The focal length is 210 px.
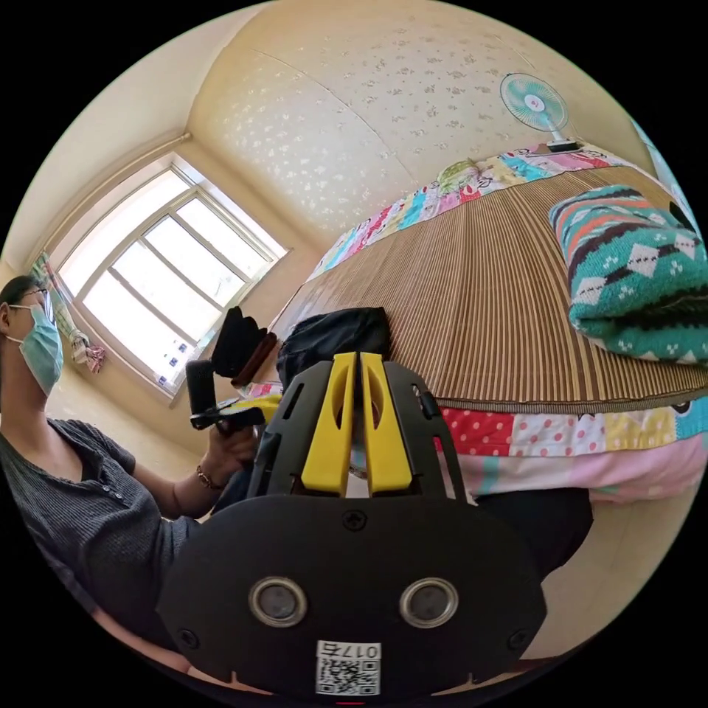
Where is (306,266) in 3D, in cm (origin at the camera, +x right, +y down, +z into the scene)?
(-51.0, -99.5, 200.0)

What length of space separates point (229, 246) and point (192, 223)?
520 millimetres

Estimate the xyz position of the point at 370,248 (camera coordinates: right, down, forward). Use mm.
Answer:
(75, -550, 921)

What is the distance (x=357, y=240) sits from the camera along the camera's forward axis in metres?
1.25

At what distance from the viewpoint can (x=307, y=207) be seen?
1.68 m

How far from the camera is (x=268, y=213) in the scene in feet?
5.87

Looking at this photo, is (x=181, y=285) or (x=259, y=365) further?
(x=181, y=285)

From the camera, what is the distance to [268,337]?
3.334 feet

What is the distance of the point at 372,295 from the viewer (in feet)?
1.99

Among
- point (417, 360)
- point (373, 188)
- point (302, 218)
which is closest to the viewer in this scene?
point (417, 360)

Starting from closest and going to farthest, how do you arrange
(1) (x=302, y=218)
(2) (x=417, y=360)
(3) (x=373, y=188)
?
(2) (x=417, y=360)
(3) (x=373, y=188)
(1) (x=302, y=218)

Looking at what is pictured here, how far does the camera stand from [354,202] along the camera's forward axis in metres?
1.47

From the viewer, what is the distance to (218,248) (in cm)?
166.4

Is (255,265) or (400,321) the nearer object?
(400,321)

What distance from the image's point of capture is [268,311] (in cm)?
179.4

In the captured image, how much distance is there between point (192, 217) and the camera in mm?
1437

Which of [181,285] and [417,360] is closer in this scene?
[417,360]

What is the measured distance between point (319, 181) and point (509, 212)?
1.70 meters

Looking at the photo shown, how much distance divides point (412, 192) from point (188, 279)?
81.90 inches

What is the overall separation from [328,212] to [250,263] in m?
0.97

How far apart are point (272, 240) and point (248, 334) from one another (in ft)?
4.86

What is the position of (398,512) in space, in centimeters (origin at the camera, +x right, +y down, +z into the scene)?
(1.2, 4.0, 4.6)

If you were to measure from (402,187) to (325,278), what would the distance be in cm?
96.0
